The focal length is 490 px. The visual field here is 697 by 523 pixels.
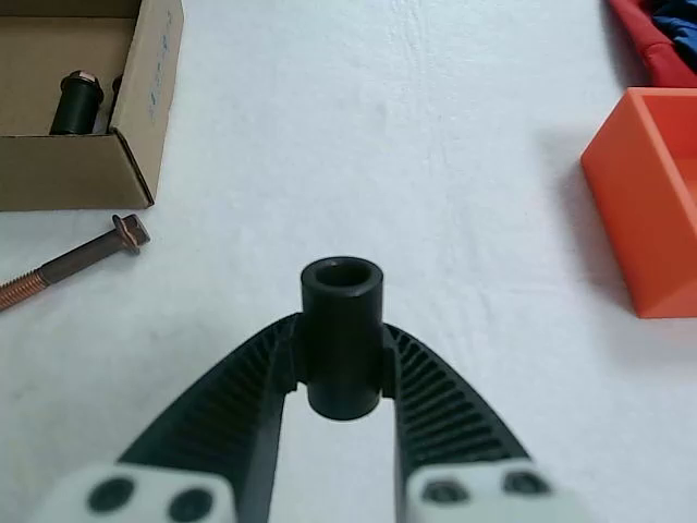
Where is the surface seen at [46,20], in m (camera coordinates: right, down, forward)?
(-0.196, -0.152, 0.307)

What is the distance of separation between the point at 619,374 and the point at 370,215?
13.7cm

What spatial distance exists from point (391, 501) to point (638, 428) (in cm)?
11.0

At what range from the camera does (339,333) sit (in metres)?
0.121

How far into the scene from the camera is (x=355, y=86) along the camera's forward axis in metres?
0.302

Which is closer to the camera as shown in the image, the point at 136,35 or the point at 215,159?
the point at 136,35

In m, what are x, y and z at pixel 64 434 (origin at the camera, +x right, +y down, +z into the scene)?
(-0.115, 0.067, 0.192)

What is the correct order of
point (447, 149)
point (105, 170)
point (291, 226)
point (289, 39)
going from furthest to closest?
point (289, 39) > point (447, 149) > point (291, 226) > point (105, 170)

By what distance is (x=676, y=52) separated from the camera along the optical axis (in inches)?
12.16

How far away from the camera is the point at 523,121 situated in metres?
0.297

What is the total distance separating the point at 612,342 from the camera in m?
0.228

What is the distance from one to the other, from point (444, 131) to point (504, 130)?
3.6 centimetres

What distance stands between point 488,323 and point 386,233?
0.219ft

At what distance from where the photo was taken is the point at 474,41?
330 millimetres

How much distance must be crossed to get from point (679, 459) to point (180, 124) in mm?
292

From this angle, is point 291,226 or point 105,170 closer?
point 105,170

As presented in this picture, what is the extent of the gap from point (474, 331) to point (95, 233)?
7.34 inches

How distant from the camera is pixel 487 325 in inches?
8.97

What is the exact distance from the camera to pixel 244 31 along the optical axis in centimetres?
31.9

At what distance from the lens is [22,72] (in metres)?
0.284

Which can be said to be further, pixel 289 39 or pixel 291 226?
pixel 289 39

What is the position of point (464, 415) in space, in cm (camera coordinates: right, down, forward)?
(2.1, 3.0, 9.6)

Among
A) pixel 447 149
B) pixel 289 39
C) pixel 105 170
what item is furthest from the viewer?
pixel 289 39
